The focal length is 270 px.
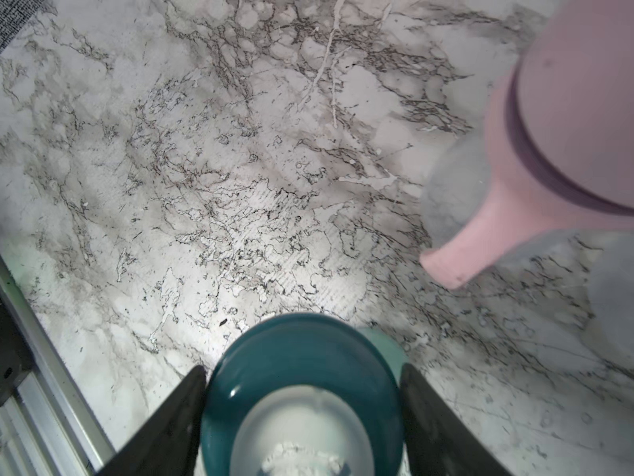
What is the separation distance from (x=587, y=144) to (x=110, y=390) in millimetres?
342

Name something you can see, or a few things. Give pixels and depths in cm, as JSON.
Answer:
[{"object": "teal nipple collar", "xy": [299, 362], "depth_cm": 7.8}, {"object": "pink-capped bottle", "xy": [592, 103], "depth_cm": 6.9}]

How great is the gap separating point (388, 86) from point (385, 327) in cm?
19.6

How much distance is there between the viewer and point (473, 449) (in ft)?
0.221

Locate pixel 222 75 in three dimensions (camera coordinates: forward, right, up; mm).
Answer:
(273, -100, 161)

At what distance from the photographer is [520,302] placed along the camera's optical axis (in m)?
0.200

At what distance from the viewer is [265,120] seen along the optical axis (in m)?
0.256

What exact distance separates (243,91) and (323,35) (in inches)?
3.76

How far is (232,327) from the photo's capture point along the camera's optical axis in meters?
0.228

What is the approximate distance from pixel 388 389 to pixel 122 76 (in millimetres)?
393

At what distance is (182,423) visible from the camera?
0.249 feet

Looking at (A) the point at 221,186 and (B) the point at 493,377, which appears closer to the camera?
(B) the point at 493,377

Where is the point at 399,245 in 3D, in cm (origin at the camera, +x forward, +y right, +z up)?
(21.8, 6.5, -0.5)

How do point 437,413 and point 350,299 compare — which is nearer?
point 437,413

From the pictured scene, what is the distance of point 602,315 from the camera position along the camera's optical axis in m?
0.192

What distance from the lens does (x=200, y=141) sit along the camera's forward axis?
26.3cm

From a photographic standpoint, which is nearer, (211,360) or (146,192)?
(211,360)

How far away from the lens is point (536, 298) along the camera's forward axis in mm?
199
